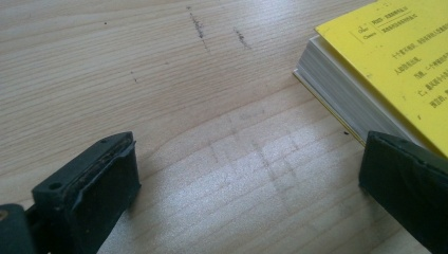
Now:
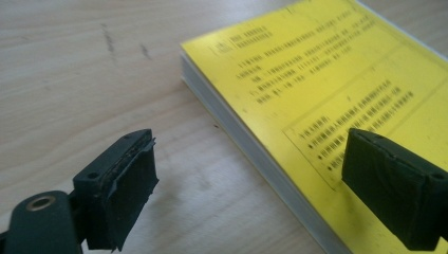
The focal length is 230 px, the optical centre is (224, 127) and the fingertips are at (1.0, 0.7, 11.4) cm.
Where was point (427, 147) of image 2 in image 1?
out of view
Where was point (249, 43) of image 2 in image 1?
[395, 28]
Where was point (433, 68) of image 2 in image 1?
out of view
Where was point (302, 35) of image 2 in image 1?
out of view
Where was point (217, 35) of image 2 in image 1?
[354, 16]
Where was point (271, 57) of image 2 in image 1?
[426, 46]
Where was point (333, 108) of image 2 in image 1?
out of view
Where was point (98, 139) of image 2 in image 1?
[204, 144]
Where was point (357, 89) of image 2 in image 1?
out of view
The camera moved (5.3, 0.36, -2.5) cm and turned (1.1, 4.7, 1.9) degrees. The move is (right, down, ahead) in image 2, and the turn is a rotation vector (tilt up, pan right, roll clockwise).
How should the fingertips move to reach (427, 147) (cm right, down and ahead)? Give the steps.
In image 1: out of view, so can't triangulate
Estimated depth ≈ 10.5 cm
Right of the camera = (x - centre x) · depth / focal length = (427 - 224) · 10.5 / 230 = 9.3 cm
Down from the camera = (y - centre y) · depth / focal length = (147 - 127) · 10.5 / 230 = 0.9 cm
Offset = (right, down, depth) - fingertips = (9.3, 0.9, 10.5) - (1.0, 0.7, 11.4) = (8.3, 0.2, -0.9) cm
Between the fingers? no
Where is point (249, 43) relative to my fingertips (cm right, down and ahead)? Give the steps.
In image 1: (395, 28)
Lens distortion: small
With the camera's turn undone = (395, 28) rotated by (-1.1, -4.7, -1.9) degrees = (363, 33)
Disparity in x = 363 - 249 = 114 px
Pixels from centre = 363 - 224 = 139 px
Depth = (focal length · move right - pixels from centre · move ahead) / disparity = (230 · 5.3 - 139 · (-2.5)) / 114 = (1219 - (-347.5)) / 114 = 1566.5 / 114 = 13.7 cm
Right of the camera = (x - centre x) · depth / focal length = (249 - 224) · 13.7 / 230 = 1.5 cm
Down from the camera = (y - centre y) · depth / focal length = (43 - 127) · 13.7 / 230 = -5.0 cm
Offset = (right, down, depth) - fingertips = (1.5, -5.0, 13.7) - (1.0, 0.7, 11.4) = (0.5, -5.7, 2.3) cm
Between the fingers? no
